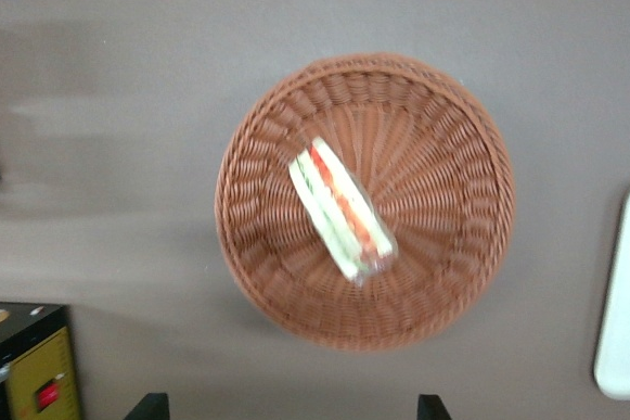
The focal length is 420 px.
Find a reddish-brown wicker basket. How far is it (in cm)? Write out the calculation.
Pixel: (423, 145)
Endpoints: (276, 320), (455, 82)
Size in pixels = sqrt((455 - 276)^2 + (320 - 82)^2) = 298 px
True size: about 28.9 cm
Depth = focal length * true size / size in pixels = 420 * 28.9 / 298 = 40.7 cm
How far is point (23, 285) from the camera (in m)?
0.499
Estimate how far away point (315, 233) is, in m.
0.457
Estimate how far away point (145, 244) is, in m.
0.482
